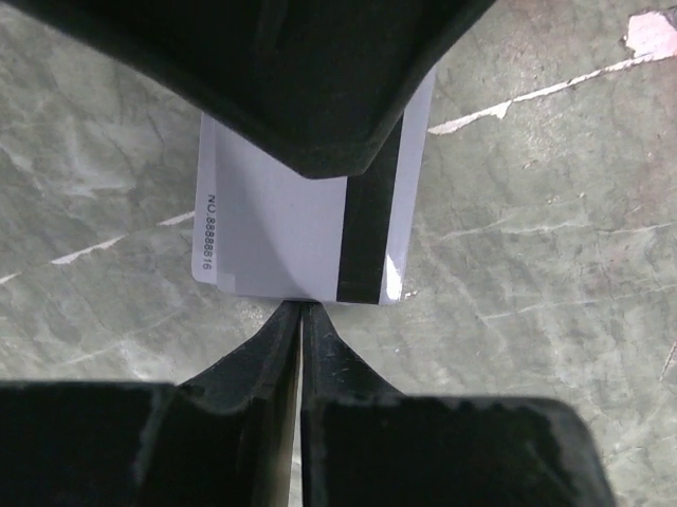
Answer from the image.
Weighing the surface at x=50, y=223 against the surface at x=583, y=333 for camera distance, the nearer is the surface at x=50, y=223.
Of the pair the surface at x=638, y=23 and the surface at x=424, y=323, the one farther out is the surface at x=424, y=323.
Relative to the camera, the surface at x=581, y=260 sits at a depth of 14.9 centimeters.
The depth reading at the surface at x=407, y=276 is 15.0 centimeters.
